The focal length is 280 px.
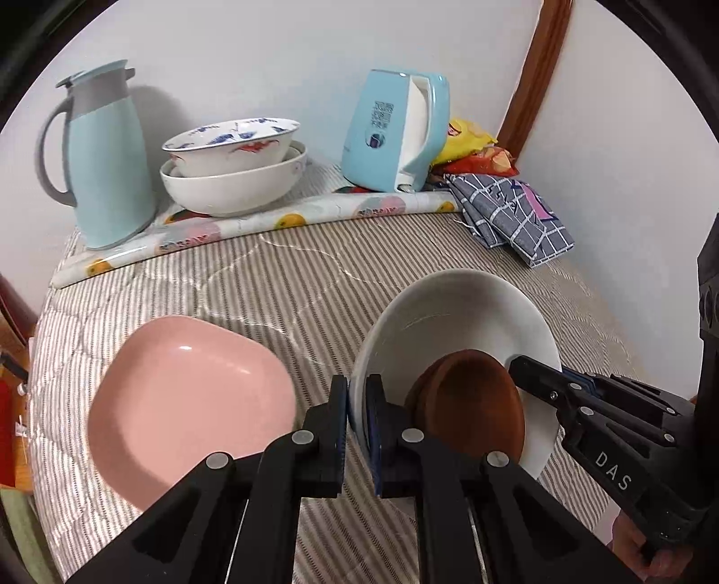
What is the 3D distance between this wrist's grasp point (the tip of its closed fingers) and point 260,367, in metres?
0.081

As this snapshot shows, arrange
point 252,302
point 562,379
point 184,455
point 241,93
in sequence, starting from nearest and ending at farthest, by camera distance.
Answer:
point 562,379
point 184,455
point 252,302
point 241,93

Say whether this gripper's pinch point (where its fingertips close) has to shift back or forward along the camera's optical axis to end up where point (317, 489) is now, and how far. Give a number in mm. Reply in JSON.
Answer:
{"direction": "back", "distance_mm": 66}

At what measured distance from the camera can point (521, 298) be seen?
127mm

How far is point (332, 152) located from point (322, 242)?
0.250 meters

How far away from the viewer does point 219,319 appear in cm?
22.7

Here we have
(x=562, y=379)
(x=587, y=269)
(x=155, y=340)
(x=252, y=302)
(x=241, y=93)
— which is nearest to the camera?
(x=562, y=379)

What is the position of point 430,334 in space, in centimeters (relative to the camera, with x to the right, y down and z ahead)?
(3.9, 1.2, 13.9)

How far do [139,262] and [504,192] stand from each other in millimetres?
560

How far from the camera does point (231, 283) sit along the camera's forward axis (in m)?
0.253

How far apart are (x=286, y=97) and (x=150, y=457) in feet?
1.583

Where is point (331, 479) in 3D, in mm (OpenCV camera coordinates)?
(-6, 45, 65)

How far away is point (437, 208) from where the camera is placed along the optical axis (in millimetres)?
389

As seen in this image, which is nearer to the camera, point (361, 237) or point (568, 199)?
point (361, 237)

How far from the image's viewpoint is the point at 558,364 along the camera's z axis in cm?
12.1

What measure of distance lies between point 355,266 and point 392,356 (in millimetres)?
185

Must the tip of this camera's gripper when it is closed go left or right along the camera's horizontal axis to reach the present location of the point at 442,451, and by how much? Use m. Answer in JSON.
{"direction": "right", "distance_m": 0.025}

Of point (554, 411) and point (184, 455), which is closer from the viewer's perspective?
point (554, 411)

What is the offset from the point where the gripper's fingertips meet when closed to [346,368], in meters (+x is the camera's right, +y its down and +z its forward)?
(-0.007, 0.011, 0.093)

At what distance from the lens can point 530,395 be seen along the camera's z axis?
0.437 ft

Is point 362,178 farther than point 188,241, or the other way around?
point 362,178

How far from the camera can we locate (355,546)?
139mm

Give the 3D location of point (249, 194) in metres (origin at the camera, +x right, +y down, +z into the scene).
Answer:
(-0.113, -0.125, 0.259)

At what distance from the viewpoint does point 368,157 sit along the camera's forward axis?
1.172 feet

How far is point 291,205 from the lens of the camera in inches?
12.31

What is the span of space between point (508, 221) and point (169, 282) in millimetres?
442

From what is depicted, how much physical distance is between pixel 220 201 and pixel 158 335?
0.158 m
